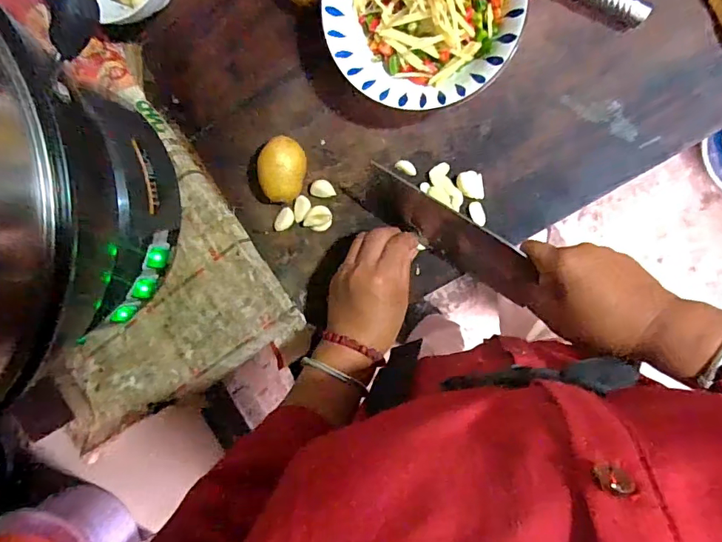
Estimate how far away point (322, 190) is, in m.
0.50
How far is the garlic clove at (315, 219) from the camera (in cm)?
50.9
